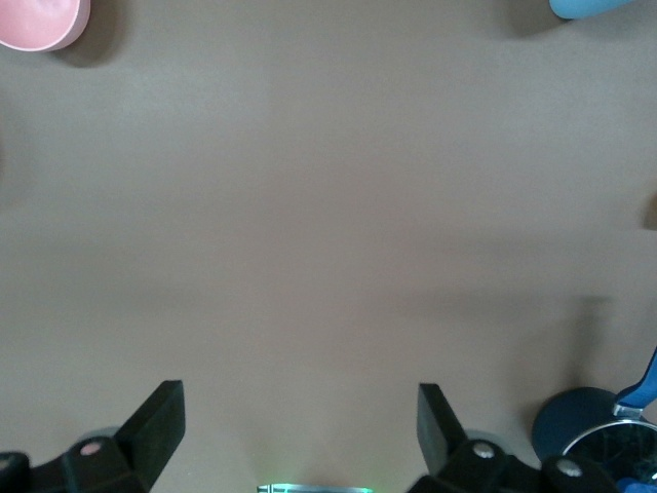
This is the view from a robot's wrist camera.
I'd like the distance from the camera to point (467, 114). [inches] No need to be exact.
About 20 inches.
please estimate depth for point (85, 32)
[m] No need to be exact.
About 0.49 meters.
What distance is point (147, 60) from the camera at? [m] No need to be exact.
About 0.49 meters.
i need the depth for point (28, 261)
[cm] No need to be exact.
About 57 centimeters.
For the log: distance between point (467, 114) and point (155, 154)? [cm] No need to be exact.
About 41 centimeters.
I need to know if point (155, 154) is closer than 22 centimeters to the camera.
Nope.
